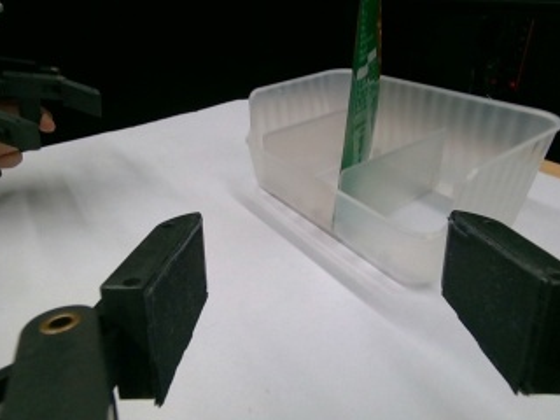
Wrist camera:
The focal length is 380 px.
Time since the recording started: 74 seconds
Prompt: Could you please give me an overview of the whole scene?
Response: Two dark gripper jaws are in the foreground, above a white surface. Beyond them is a translucent plastic container with compartments, and a slim green item stands upright at it. The background is mostly black, with part of another dark device and some fingertips visible at the left.

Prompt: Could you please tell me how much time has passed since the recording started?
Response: 74 seconds

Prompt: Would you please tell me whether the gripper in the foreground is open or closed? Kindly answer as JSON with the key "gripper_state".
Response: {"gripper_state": "open"}

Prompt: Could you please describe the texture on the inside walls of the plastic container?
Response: The walls have vertical ridges running along them.

Prompt: State how much farther from the camera the spot at (391, 231) is than the bin near (483, 165). I need it in cm. Digits only.
Response: 3.6

